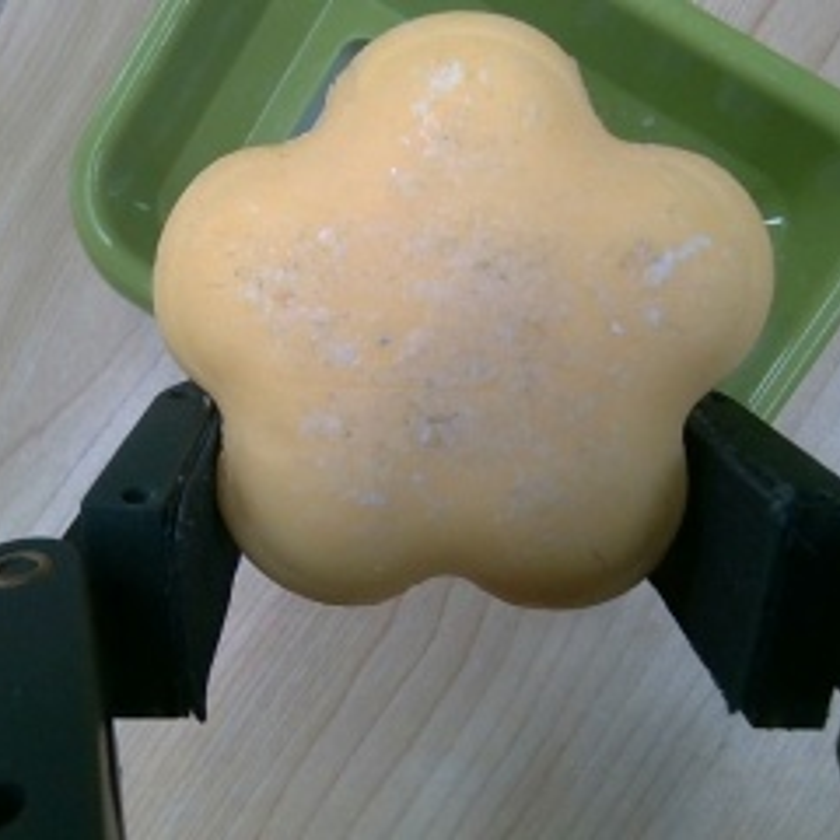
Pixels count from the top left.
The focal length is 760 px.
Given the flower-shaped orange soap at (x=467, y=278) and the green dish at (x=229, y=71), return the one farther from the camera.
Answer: green dish
